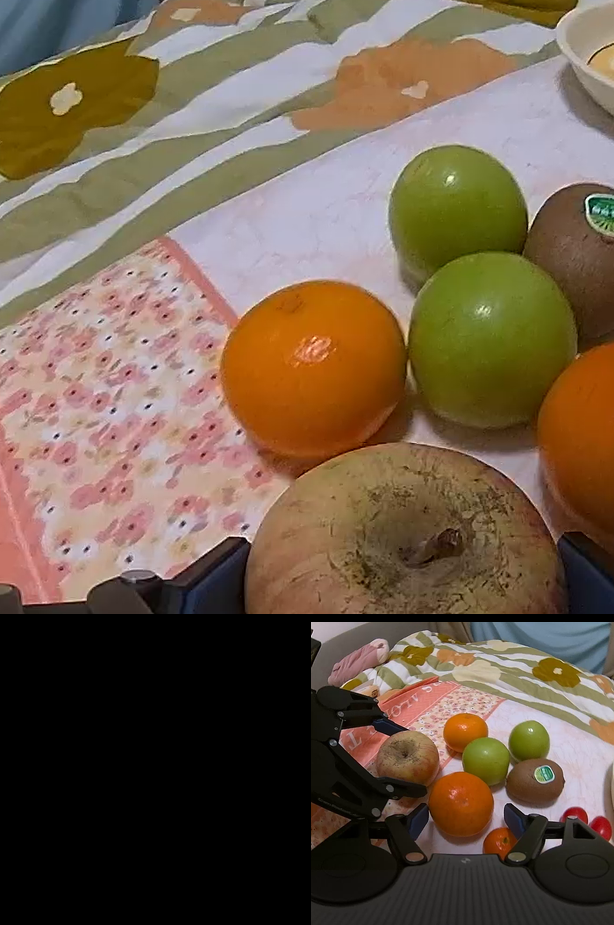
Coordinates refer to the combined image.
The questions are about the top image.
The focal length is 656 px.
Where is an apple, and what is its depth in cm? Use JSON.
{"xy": [406, 585], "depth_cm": 11.9}
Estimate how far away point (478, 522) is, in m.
0.13
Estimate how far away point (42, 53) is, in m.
1.08
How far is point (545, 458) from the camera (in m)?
0.17
